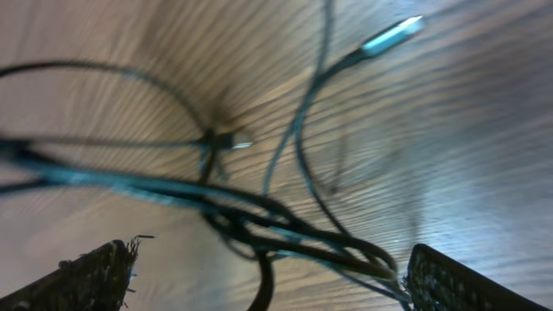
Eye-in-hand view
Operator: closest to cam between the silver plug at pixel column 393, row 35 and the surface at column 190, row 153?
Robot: The silver plug at pixel column 393, row 35.
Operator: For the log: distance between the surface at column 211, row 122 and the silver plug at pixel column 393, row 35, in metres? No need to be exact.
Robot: 0.16 m.
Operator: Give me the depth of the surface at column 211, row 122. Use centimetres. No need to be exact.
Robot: 24 cm.
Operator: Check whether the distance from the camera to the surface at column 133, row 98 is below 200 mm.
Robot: No.
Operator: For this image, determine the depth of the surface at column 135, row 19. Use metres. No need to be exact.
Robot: 0.24 m.
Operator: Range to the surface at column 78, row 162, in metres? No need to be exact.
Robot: 0.39 m.
